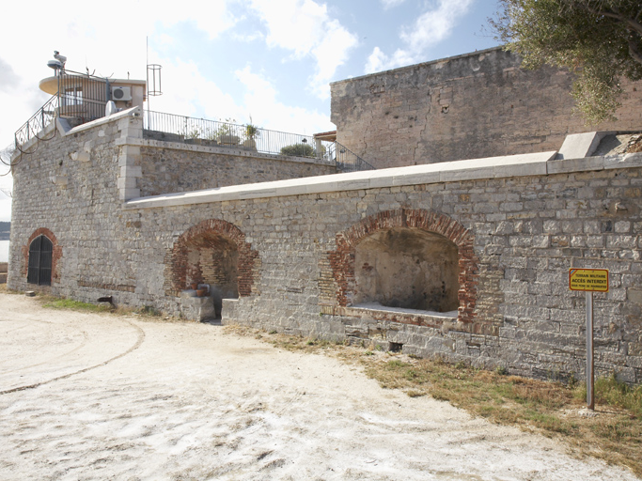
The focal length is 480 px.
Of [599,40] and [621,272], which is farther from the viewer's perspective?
[599,40]

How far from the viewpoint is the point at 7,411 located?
533 centimetres

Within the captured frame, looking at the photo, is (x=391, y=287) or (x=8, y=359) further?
(x=391, y=287)

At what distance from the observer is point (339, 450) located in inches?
177

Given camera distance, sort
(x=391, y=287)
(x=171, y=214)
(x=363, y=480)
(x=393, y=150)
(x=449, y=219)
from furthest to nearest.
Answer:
(x=393, y=150)
(x=171, y=214)
(x=391, y=287)
(x=449, y=219)
(x=363, y=480)

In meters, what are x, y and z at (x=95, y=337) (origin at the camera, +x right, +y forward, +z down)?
(-4.55, 9.44, 1.96)

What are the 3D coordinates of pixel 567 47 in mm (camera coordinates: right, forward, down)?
(4176, 8221, -3279)

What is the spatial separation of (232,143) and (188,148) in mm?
1967

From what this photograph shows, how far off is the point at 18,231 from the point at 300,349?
1407 cm

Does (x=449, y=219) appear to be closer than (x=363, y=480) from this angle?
No

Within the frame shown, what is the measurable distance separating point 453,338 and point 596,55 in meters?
5.47

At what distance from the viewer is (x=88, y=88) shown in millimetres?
17428

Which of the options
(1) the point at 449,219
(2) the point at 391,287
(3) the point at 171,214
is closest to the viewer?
(1) the point at 449,219

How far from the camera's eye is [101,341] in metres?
9.10

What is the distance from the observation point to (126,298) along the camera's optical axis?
12700 millimetres

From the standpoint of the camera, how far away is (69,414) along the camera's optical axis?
17.2ft

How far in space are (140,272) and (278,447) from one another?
8.97m

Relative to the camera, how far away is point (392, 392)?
6119mm

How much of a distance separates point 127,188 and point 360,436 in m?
10.4

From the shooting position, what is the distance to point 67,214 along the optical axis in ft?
49.0

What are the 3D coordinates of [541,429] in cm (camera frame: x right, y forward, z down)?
(225, 493, 193)

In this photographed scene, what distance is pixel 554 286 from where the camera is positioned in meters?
6.40

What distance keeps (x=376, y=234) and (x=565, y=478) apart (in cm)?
513
